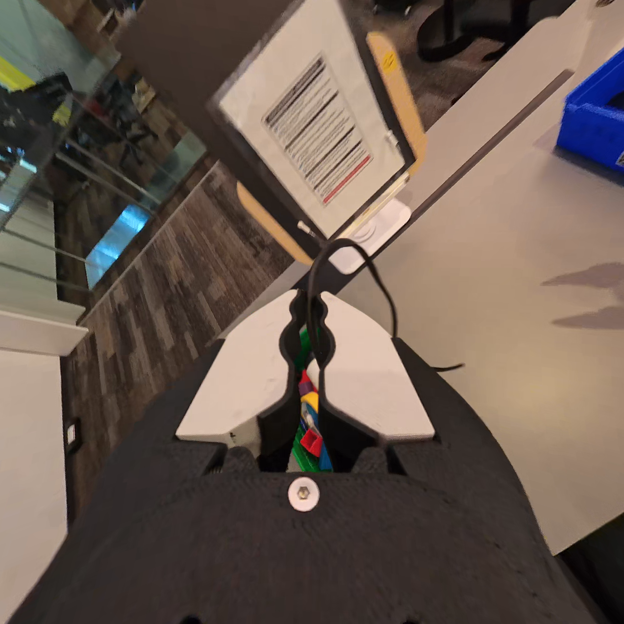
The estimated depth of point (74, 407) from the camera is 245 centimeters.
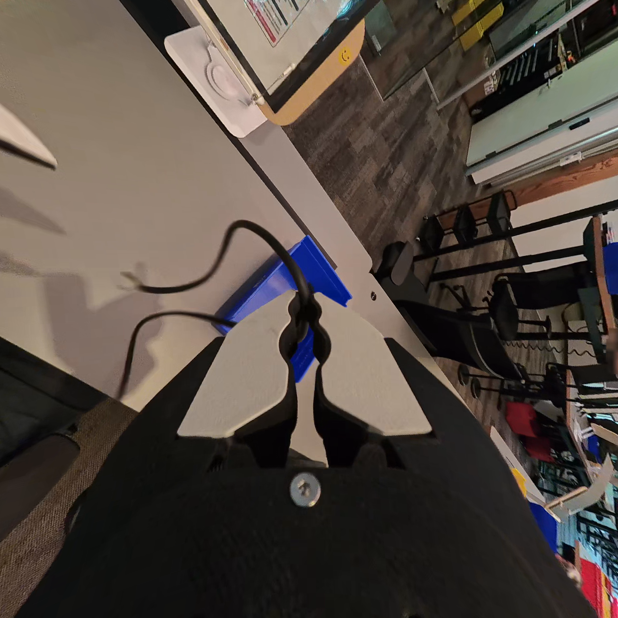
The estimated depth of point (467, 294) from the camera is 339 centimeters.
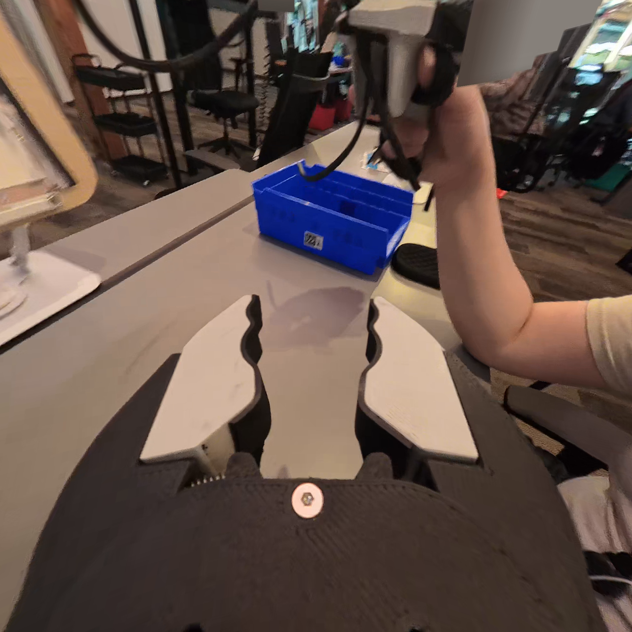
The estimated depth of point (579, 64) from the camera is 400 centimeters.
